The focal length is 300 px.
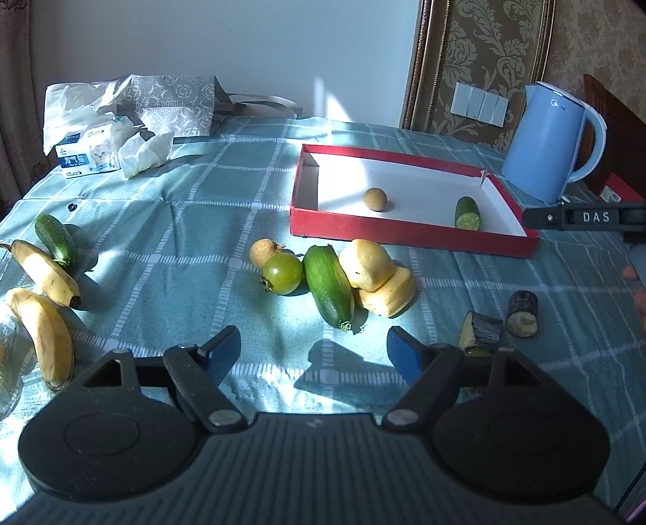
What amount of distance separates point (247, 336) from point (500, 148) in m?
0.864

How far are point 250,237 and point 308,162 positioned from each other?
189 millimetres

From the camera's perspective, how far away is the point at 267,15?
1.855ft

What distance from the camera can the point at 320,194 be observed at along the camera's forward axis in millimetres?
379

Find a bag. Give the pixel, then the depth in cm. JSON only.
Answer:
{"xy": [121, 121], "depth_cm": 38.9}

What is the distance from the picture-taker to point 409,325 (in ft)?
0.819

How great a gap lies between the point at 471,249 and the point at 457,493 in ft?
1.070

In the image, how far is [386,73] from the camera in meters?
0.674

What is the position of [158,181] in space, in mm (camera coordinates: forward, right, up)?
(377, -234, 116)

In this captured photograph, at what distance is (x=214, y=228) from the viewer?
309 millimetres

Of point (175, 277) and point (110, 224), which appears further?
point (110, 224)

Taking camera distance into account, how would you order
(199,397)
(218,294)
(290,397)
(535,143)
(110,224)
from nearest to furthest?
(199,397) < (290,397) < (218,294) < (110,224) < (535,143)

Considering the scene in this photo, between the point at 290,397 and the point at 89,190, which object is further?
the point at 89,190

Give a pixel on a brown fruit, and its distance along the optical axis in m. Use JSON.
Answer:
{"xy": [262, 251], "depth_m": 0.264}

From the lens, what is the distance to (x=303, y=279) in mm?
264

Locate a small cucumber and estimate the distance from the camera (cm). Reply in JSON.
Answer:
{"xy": [54, 239], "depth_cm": 23.3}

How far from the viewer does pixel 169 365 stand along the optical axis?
0.081 m

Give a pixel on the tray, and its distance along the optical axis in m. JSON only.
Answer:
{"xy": [405, 238], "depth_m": 0.313}

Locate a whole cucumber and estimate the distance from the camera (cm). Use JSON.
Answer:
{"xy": [327, 286], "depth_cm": 23.4}

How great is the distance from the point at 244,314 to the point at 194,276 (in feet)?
0.211

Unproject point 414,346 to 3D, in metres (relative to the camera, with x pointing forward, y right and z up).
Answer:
(0.110, 0.035, -0.032)

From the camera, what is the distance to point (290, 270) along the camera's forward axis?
24.6 cm

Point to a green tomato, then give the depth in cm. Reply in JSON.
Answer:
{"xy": [282, 273], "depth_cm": 24.4}
